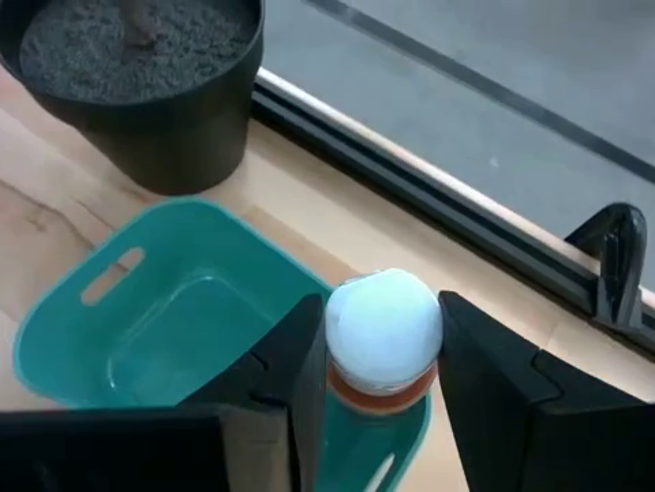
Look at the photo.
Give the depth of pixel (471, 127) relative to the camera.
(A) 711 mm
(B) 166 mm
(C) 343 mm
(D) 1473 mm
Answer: D
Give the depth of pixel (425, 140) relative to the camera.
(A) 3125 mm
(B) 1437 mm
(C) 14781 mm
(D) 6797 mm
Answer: B
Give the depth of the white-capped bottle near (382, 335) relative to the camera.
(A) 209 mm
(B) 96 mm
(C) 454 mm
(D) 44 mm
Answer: B
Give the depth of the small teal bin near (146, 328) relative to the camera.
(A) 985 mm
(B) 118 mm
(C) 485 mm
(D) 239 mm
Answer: D
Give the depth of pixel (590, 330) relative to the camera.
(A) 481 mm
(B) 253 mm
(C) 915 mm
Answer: B
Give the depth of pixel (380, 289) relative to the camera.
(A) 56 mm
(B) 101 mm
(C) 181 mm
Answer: B
